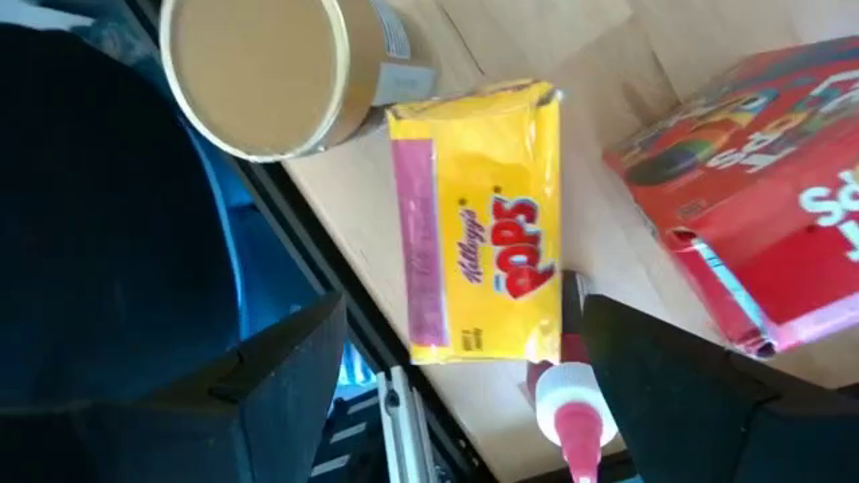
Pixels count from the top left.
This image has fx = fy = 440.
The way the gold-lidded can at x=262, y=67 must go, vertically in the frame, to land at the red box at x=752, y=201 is down.
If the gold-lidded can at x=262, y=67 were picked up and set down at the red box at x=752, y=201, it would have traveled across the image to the right.
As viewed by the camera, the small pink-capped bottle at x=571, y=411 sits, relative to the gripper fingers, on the right.
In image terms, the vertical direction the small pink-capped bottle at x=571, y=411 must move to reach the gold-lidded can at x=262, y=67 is up.
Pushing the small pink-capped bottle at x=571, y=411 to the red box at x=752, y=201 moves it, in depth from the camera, closer
